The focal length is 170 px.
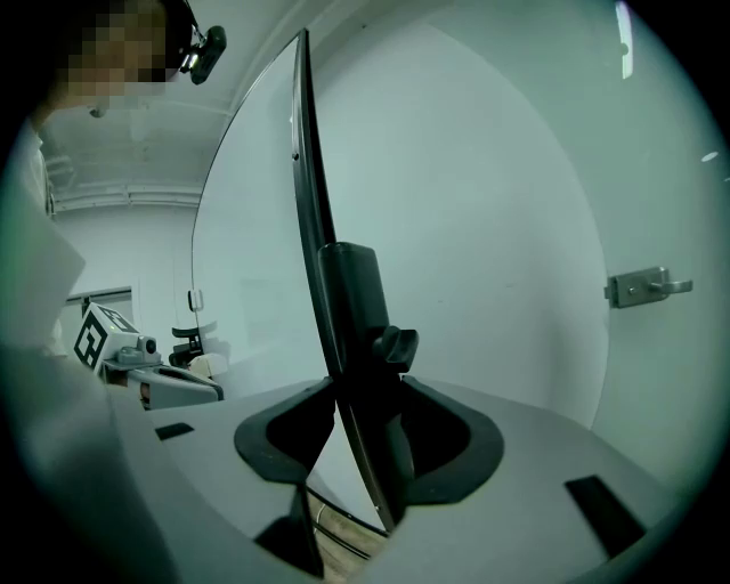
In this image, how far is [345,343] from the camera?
0.085m

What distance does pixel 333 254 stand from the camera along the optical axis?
0.281 feet
